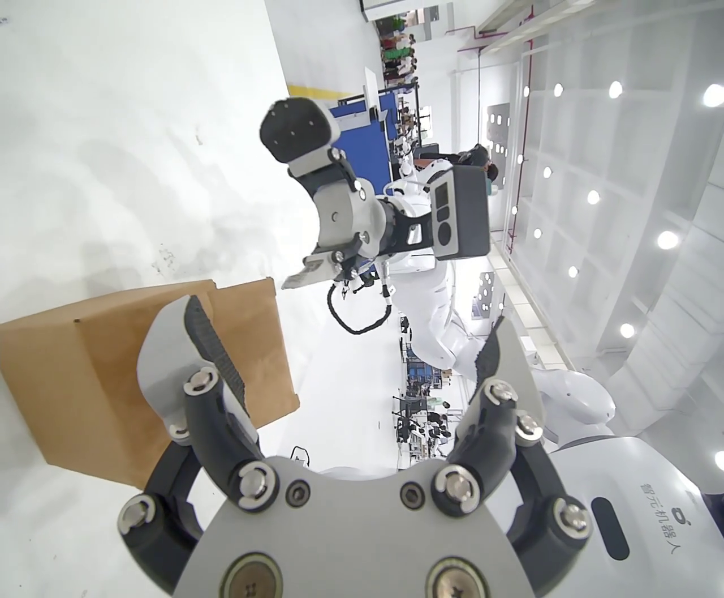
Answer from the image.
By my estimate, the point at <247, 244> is 33.5cm from the camera.
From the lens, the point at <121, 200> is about 18.9cm away.
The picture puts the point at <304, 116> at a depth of 18.4cm.
